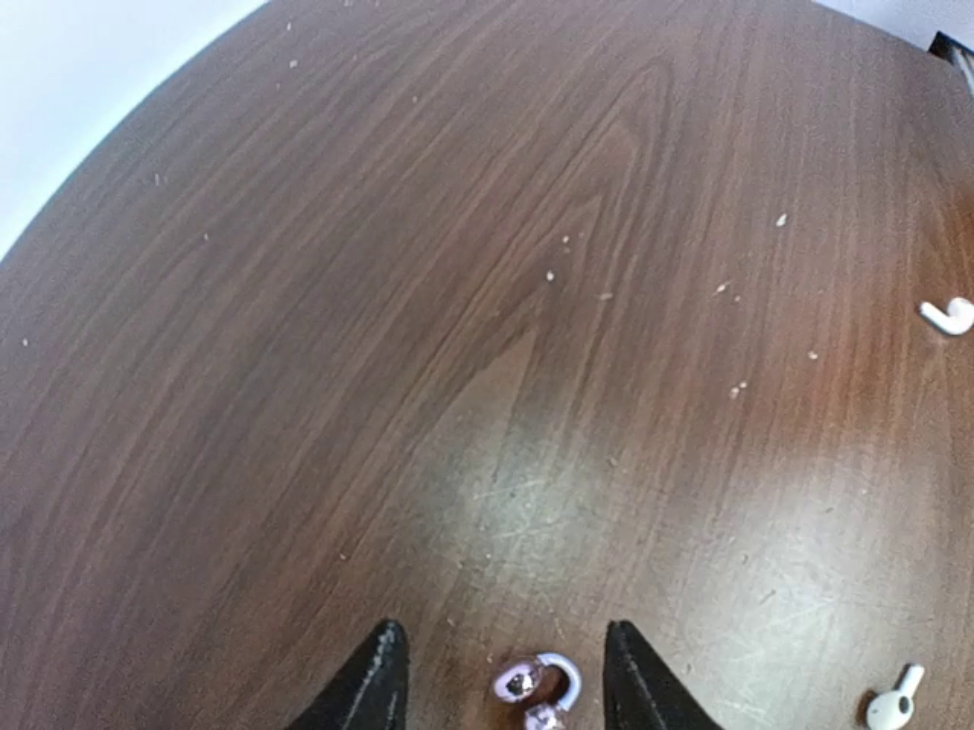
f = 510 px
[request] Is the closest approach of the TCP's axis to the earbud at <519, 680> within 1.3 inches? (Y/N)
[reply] N
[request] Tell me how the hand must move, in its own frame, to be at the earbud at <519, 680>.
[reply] 0.2 inches right; 2.6 inches down; 1.3 inches forward
